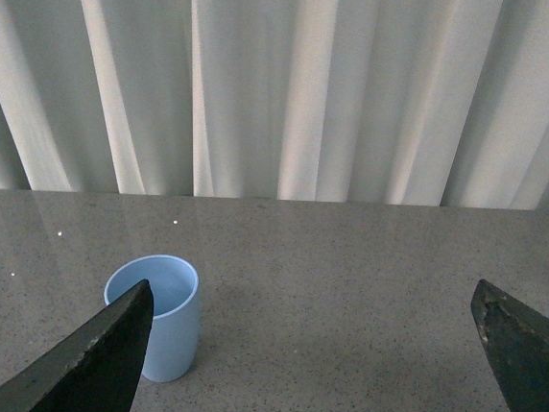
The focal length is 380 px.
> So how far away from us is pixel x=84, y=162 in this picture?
685 mm
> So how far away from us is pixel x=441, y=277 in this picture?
510 mm
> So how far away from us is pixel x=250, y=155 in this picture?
659 mm
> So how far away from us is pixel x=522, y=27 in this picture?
520 mm
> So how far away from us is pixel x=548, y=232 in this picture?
607 mm
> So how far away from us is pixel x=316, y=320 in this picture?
439 mm
